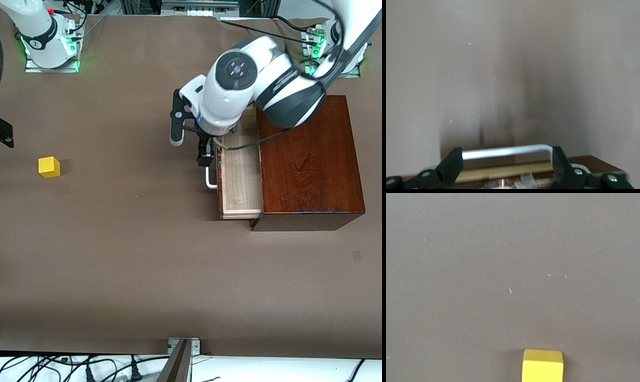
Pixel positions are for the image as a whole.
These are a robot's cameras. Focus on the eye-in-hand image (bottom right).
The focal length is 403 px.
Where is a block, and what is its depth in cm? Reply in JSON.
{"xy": [542, 375], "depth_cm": 49.2}
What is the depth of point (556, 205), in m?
0.493
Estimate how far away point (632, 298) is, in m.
0.509
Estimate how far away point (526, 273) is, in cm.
51.2
